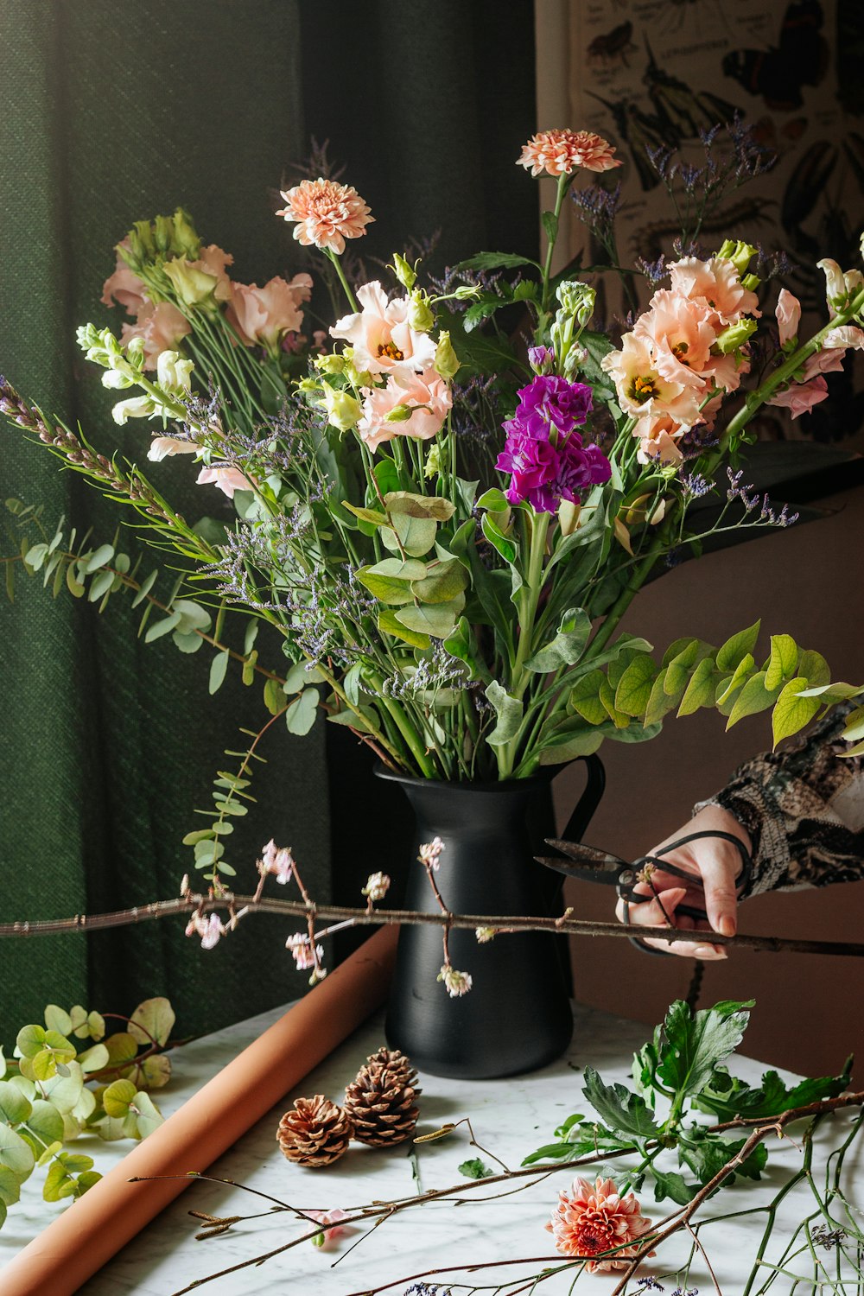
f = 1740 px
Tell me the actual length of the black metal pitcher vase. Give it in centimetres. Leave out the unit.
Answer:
22
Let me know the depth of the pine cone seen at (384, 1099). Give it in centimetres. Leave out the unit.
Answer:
125
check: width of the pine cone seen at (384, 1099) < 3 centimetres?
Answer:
nope
